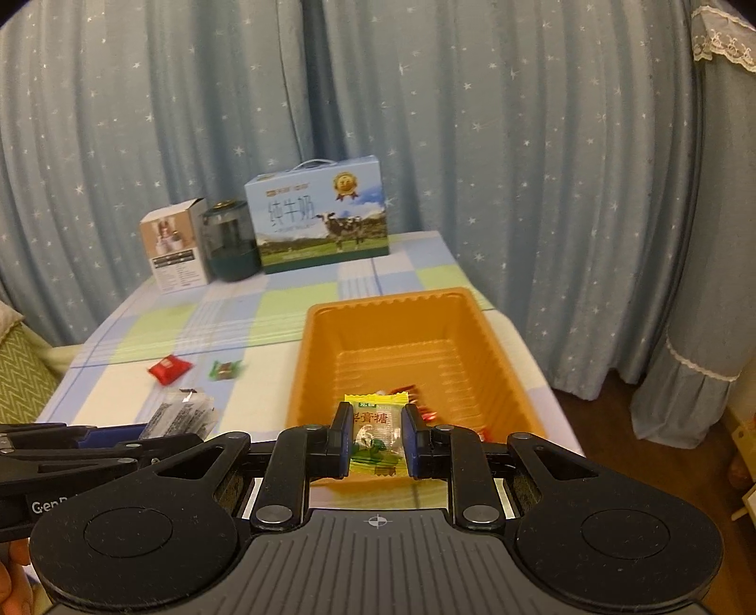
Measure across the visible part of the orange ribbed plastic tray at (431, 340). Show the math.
Real span ≈ 22.6 cm
Opposite edges: (299, 351), (511, 367)
Span in pixels = √((511 − 299)² + (367 − 351)²) = 213 px
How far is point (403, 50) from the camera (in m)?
0.669
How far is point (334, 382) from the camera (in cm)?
43.3
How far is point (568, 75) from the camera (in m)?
0.703
